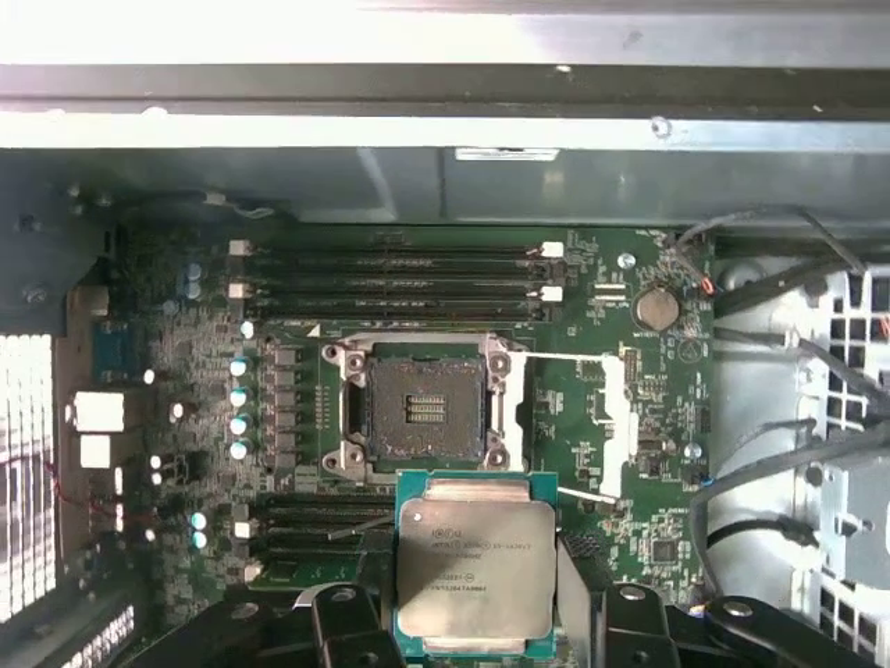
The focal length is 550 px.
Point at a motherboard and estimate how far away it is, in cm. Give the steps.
Location: (320, 361)
Edge pixels: (147, 426), (708, 405)
Span in the image = sqrt((708 - 147)**2 + (426 - 405)**2) = 561 px
Real span ~ 28.6 cm
Distance = focal length * real span / span in the image = 550 * 28.6 / 561 = 28.0 cm
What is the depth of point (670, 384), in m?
0.278
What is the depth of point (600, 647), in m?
0.097
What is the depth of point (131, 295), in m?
0.274
